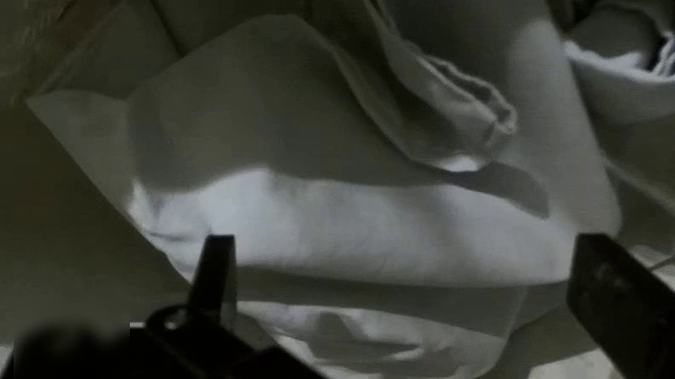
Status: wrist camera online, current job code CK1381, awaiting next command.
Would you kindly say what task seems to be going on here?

Handling cloth or laundry

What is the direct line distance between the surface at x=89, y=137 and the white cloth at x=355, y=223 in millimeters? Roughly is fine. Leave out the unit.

81

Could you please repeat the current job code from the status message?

The current job code is CK1381.

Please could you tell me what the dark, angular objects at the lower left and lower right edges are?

Gripper fingers

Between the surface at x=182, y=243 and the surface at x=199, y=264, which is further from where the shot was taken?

surface at x=182, y=243

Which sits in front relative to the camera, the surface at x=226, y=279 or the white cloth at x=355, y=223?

surface at x=226, y=279

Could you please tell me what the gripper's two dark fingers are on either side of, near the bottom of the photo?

Pale fabric

